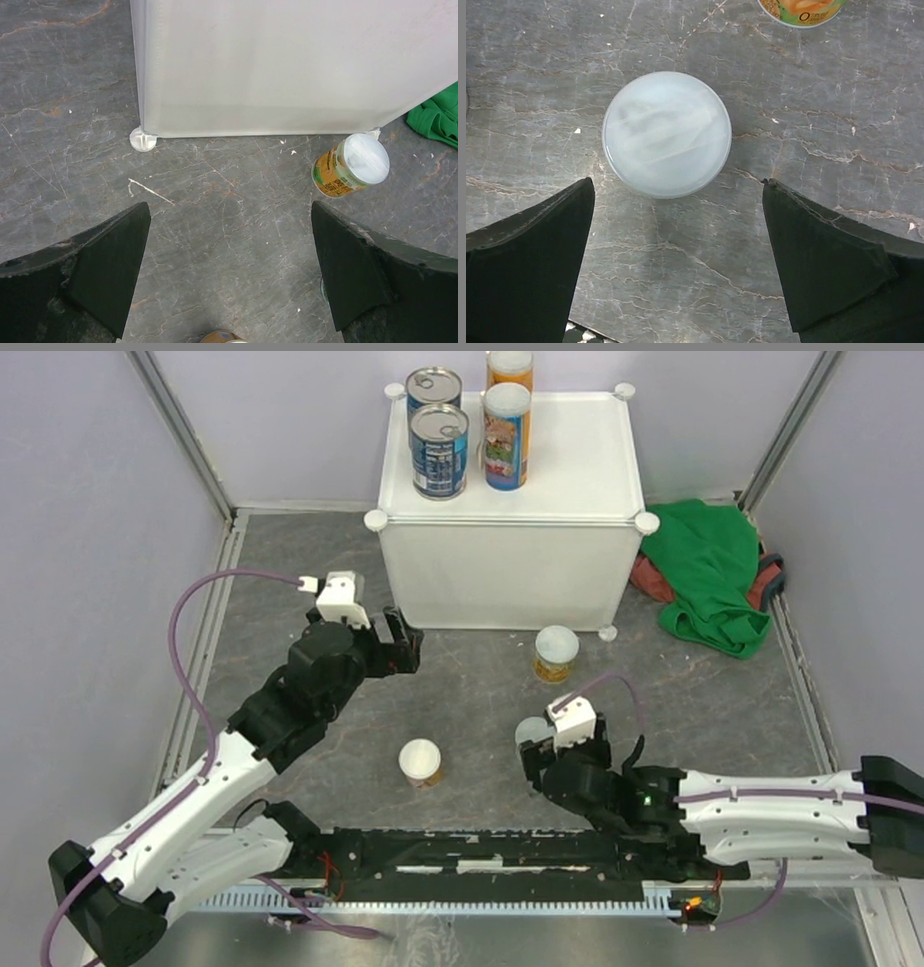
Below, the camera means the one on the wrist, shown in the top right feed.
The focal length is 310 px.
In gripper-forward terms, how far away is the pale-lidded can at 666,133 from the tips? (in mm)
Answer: 28 mm
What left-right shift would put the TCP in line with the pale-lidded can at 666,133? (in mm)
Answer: 6 mm left
